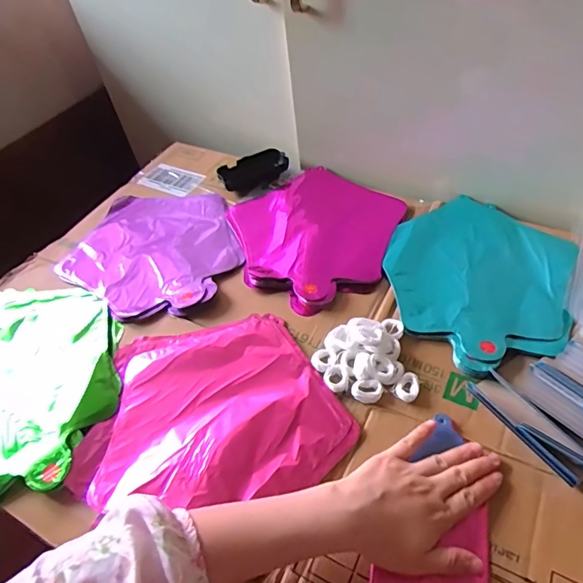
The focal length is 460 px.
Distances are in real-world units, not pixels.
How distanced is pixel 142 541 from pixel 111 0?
115.5cm

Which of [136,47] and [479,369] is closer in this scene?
[479,369]

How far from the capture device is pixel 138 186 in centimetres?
77.1

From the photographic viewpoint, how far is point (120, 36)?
3.537ft

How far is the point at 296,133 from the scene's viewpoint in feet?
2.37

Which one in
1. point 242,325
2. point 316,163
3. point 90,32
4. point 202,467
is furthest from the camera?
point 90,32

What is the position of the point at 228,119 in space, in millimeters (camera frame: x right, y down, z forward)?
(-205, -566, 1496)

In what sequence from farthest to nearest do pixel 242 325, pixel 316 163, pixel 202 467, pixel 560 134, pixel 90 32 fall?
pixel 90 32, pixel 316 163, pixel 560 134, pixel 242 325, pixel 202 467

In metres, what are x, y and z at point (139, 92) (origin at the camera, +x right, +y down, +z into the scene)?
(-0.384, -0.503, 1.154)

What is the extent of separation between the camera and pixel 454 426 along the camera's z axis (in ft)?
1.42

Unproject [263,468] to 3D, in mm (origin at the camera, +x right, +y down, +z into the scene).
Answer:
(-26, 162, 418)

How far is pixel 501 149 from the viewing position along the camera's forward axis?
665mm

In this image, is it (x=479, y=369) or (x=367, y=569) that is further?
(x=479, y=369)

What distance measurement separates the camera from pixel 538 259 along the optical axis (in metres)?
0.55

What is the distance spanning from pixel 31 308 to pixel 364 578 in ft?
1.63

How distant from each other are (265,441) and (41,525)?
221 mm

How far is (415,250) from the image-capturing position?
1.930ft

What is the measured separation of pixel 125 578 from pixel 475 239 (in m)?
0.53

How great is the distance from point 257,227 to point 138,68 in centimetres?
76.0

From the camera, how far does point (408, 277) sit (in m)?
0.56

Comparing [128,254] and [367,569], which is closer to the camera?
[367,569]

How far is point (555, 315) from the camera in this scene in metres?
0.49

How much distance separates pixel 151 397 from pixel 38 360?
154 mm
